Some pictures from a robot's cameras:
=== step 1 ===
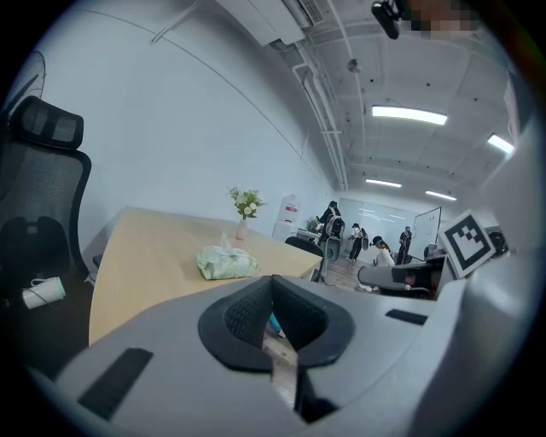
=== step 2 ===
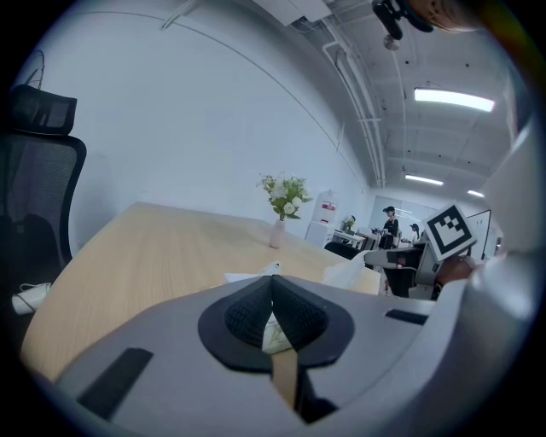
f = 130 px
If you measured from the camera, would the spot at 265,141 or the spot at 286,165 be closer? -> The spot at 265,141
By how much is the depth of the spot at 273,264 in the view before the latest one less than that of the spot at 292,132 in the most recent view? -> 672mm
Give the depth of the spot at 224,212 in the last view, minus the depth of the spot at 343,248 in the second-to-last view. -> -3384mm
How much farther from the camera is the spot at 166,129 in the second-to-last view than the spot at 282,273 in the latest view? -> 328mm
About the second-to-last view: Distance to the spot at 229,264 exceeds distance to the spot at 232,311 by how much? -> 258mm
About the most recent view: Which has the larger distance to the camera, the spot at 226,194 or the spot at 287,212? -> The spot at 226,194
